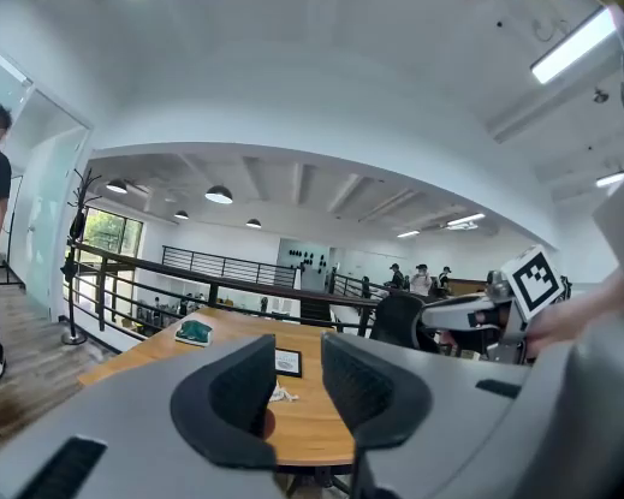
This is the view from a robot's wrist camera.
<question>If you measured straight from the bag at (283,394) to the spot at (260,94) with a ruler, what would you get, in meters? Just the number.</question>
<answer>2.23</answer>
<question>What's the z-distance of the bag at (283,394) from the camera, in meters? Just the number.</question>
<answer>0.49</answer>
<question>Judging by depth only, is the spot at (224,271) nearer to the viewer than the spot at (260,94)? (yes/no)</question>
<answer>No</answer>
